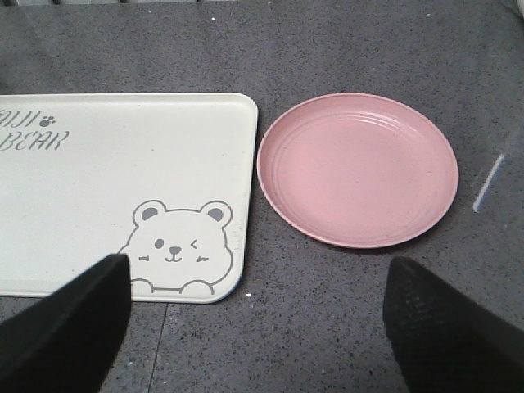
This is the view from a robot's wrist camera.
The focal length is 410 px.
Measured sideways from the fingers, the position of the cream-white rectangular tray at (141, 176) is 0.13 metres left.
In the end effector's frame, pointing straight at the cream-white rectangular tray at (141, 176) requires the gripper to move down.
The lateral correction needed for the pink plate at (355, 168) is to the right.
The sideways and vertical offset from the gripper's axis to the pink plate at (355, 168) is 0.11 metres right and 0.07 metres down.
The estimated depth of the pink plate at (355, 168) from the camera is 0.44 metres.
